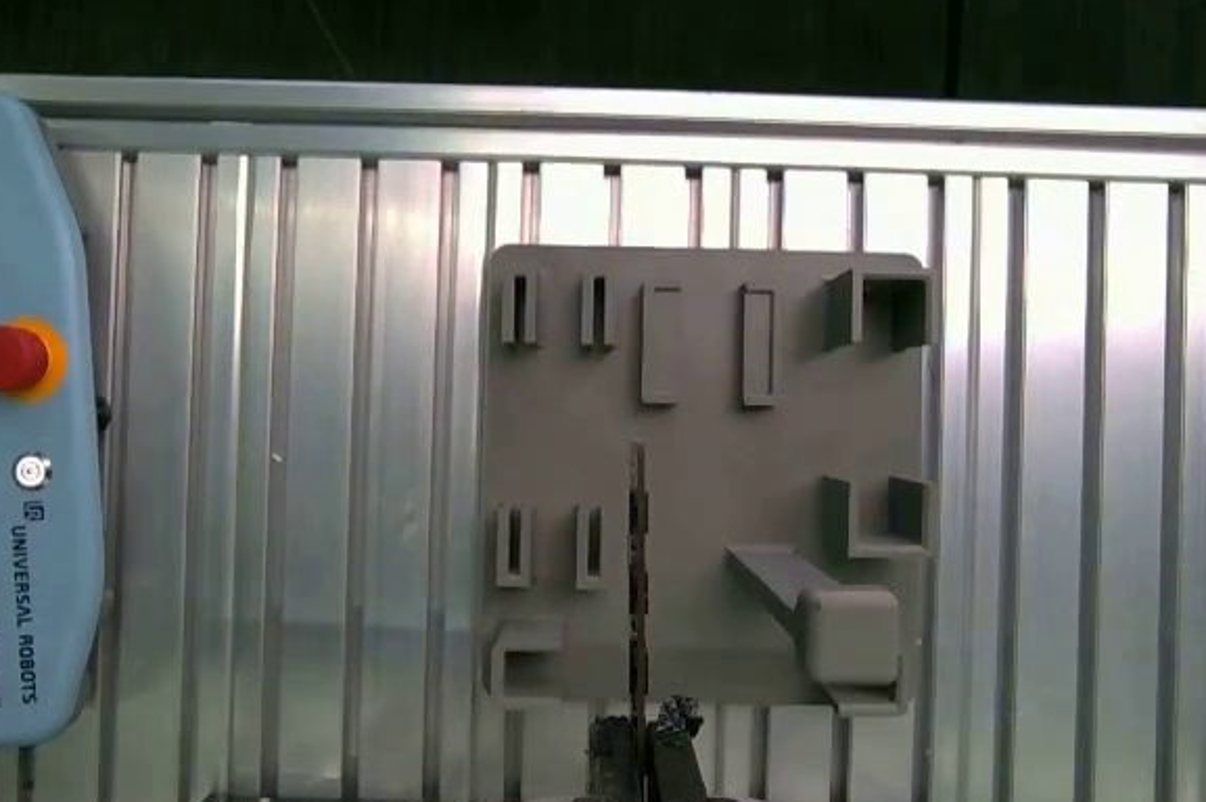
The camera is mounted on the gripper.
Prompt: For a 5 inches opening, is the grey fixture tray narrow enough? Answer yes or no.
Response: No

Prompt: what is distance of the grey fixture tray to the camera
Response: The grey fixture tray sits about 15.2 inches away.

